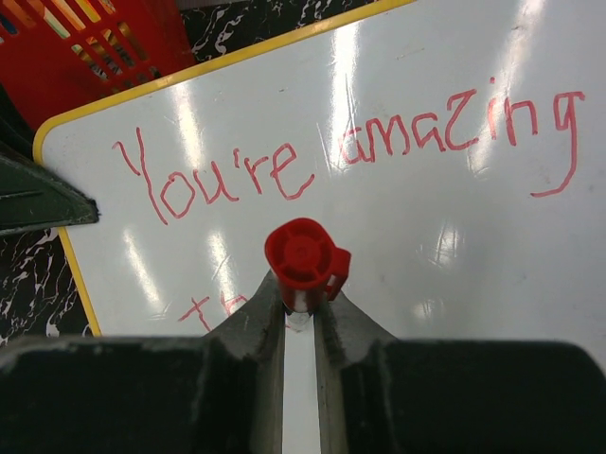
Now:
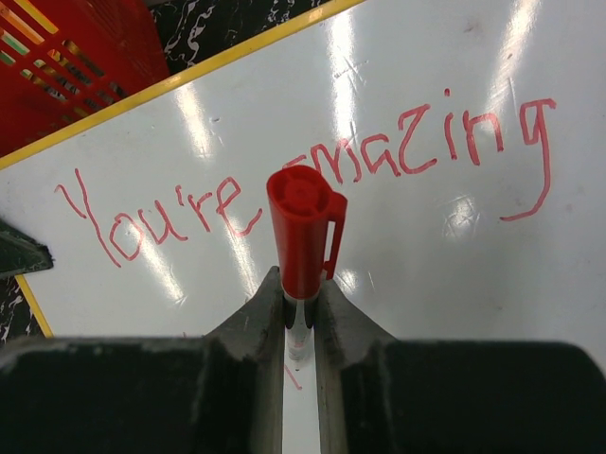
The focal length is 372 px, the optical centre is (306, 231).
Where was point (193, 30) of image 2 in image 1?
[221, 35]
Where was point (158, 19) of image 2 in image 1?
[186, 22]
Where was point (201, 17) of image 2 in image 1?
[229, 24]
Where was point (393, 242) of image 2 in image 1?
[433, 211]
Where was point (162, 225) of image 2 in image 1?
[215, 185]
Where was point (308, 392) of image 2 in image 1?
hidden
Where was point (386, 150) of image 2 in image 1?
[434, 128]
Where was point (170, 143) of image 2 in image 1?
[234, 109]
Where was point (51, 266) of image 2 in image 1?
[97, 220]
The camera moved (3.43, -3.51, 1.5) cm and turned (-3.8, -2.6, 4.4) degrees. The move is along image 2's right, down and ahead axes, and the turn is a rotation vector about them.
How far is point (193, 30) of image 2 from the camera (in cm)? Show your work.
In image 1: (221, 35)
Lens distortion: small
Corrected for the turn = (221, 35) rotated by (3.8, 2.6, -4.4) degrees = (220, 11)
Parallax in x = 220 - 193 = 27 px
Pixels from centre = 220 - 306 = -86 px
Depth = (focal length * move right - pixels from centre * move ahead) / parallax = (372 * 3.43 - (-86) * 1.5) / 27 = (1275.96 - (-129)) / 27 = 1404.96 / 27 = 52.0 cm
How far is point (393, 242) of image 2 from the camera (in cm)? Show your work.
In image 1: (433, 211)
Lens distortion: small
Corrected for the turn = (433, 211) rotated by (3.8, 2.6, -4.4) degrees = (450, 175)
Parallax in y = 175 - 242 = -67 px
Pixels from centre = 175 - 231 = -56 px
Depth = (focal length * move down - pixels from centre * move ahead) / parallax = (372 * (-3.51) - (-56) * 1.5) / (-67) = (-1305.72 - (-84)) / (-67) = -1221.72 / (-67) = 18.2 cm
